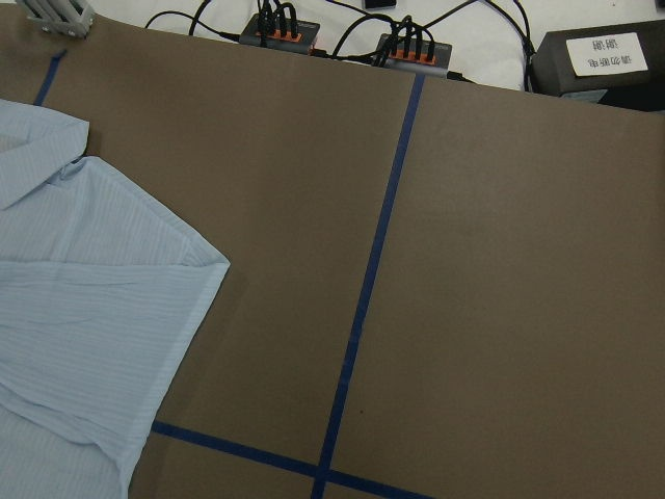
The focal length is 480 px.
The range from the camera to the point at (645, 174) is 461 mm.
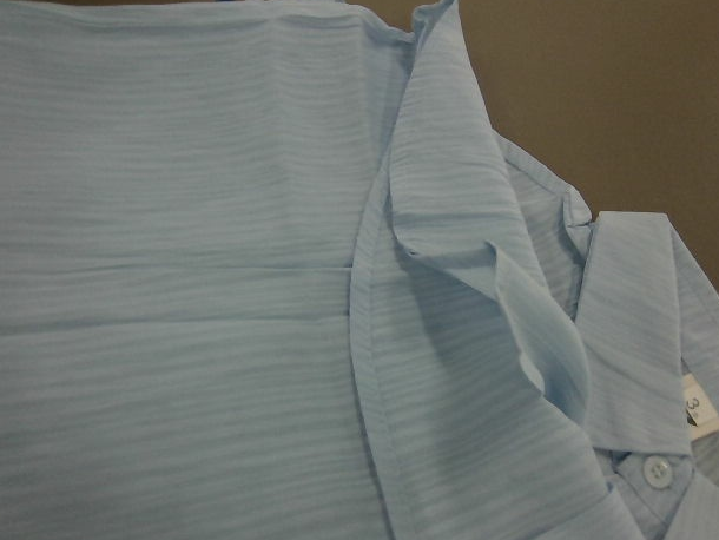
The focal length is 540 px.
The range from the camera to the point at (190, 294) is 224 mm.
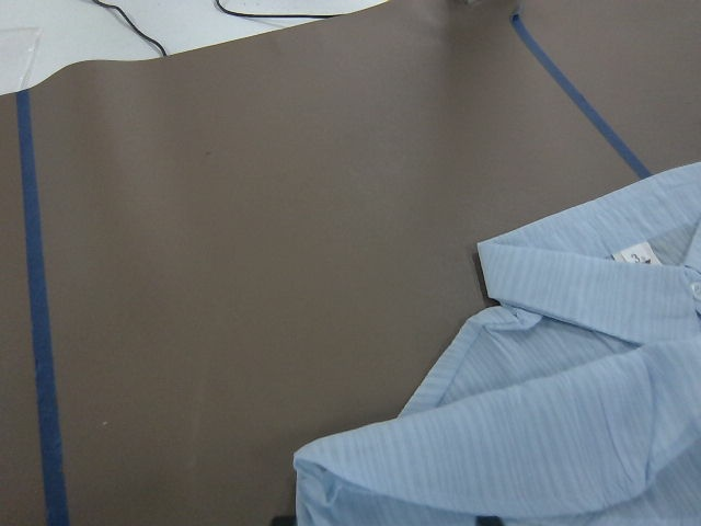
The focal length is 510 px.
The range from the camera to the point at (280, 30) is 432 mm.
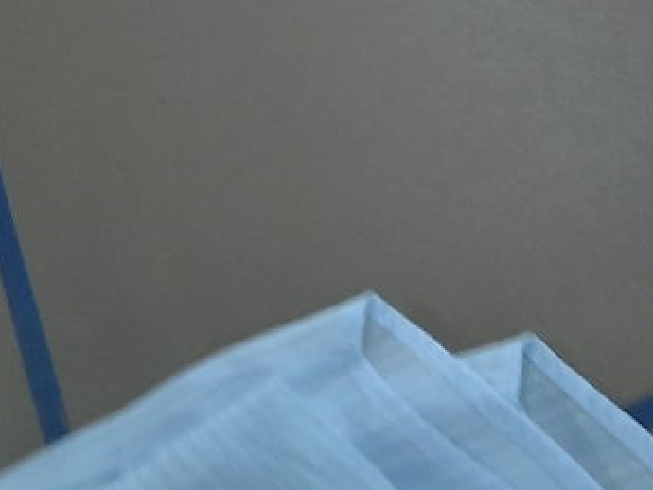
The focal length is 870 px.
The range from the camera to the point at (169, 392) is 292 mm.
